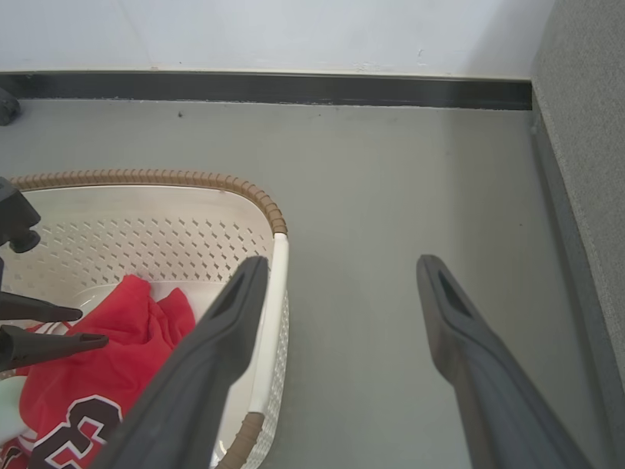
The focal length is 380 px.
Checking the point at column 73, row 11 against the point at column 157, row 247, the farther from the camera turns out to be the point at column 73, row 11.
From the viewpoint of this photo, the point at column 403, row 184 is 46 centimetres away.
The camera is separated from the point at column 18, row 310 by 28 centimetres.
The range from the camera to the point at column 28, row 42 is 59 centimetres.
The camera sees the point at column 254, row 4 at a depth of 48 centimetres.
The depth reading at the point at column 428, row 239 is 41 centimetres.
